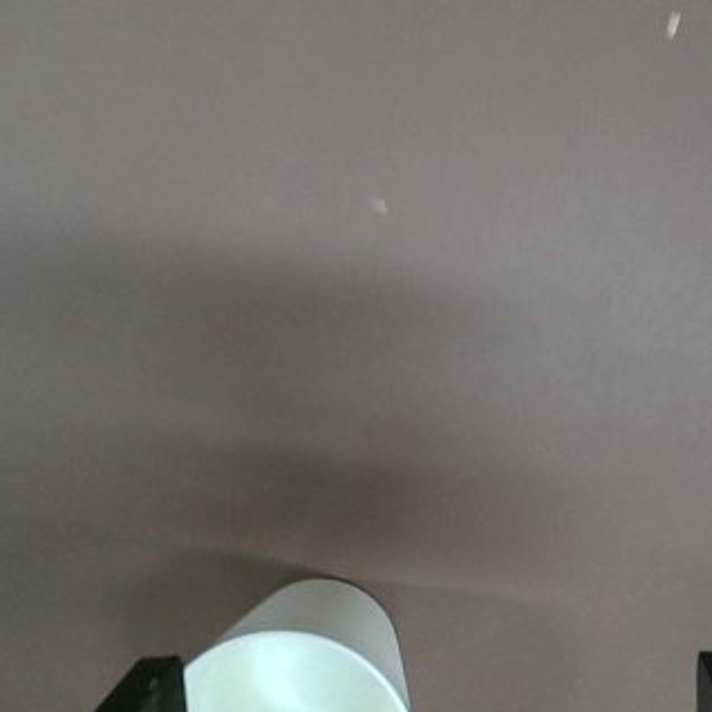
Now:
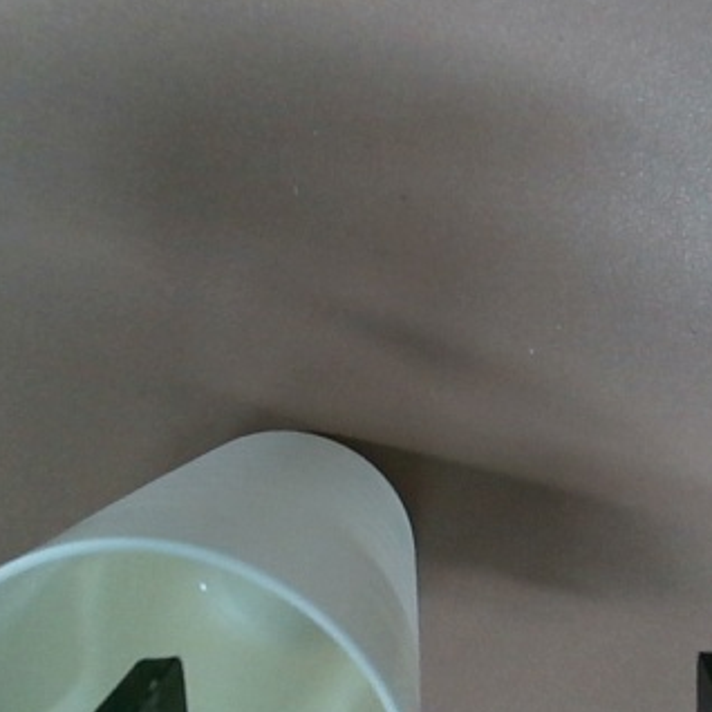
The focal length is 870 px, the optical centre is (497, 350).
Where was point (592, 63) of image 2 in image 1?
[468, 350]
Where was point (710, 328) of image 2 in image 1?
[556, 489]
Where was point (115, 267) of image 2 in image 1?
[201, 496]
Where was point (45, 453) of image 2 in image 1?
[162, 617]
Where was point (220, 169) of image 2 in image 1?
[261, 432]
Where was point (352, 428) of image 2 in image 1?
[352, 576]
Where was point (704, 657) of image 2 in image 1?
on the gripper
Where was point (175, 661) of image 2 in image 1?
on the gripper
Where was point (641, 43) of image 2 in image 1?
[494, 336]
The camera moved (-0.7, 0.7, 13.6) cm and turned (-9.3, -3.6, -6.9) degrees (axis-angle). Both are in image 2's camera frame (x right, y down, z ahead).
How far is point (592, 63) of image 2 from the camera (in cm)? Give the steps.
Match in image 1: (468, 350)
Lens distortion: small
With the camera's turn undone = (468, 350) rotated by (9.3, 3.6, 6.9) degrees = (531, 208)
Shift in y = 208 - 63 = 145 px
Pixels from centre = 208 - 350 = -142 px
Depth = (focal length · move down - pixels from centre · move ahead) / shift = (870 · 0.7 - (-142) · 13.6) / 145 = (609 - (-1931.2)) / 145 = 2540.2 / 145 = 17.5 cm
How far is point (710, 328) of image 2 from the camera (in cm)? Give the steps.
Match in image 1: (556, 489)
Lens distortion: small
With the camera's turn undone = (556, 489) rotated by (9.3, 3.6, 6.9) degrees = (601, 357)
Shift in x = 601 - 710 = -109 px
Pixels from centre = 601 - 497 = 104 px
Depth = (focal length · move right - pixels from centre · move ahead) / shift = (870 · (-0.7) - 104 · 13.6) / (-109) = (-609 - 1414.4) / (-109) = -2023.4 / (-109) = 18.6 cm
